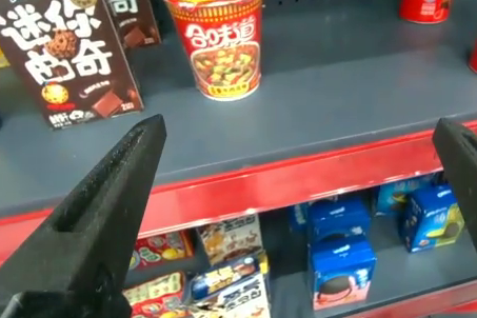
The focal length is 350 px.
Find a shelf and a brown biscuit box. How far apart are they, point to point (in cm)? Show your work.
Shelf: at (357, 111), depth ≈ 33.8 cm
Brown biscuit box: at (46, 43), depth ≈ 27.7 cm
Difference across the image ≈ 26.9 cm
Depth difference = 33.8 − 27.7 = 6.1 cm
Straight-line distance = √(difference across the image² + depth difference²) = √(26.9² + 6.1²) = 27.6 cm
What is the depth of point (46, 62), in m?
0.287
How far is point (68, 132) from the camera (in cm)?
32.9
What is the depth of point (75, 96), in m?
0.312
